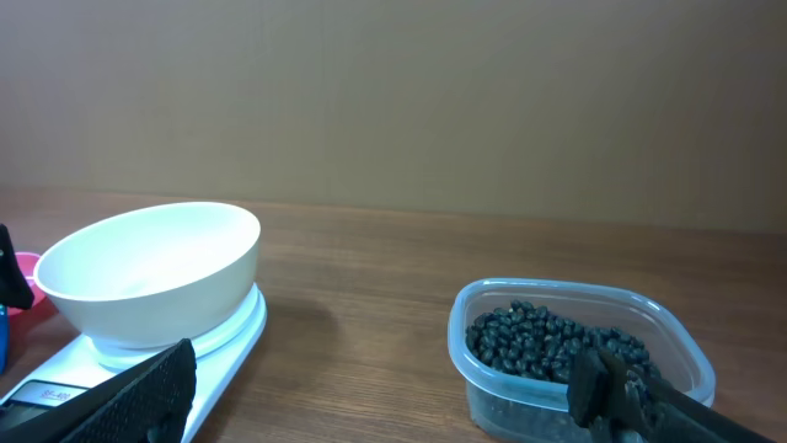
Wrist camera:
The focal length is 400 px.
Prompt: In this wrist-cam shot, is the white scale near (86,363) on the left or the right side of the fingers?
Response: left

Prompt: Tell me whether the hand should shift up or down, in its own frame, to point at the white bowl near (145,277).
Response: down

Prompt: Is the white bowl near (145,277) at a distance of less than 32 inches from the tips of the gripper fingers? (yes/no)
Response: Yes

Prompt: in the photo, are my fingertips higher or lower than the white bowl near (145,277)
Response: Lower

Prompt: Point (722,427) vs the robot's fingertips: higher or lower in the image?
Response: Lower

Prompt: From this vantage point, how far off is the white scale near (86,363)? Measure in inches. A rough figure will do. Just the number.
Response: 12

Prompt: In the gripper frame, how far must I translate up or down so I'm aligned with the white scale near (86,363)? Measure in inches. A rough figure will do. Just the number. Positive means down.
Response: 6

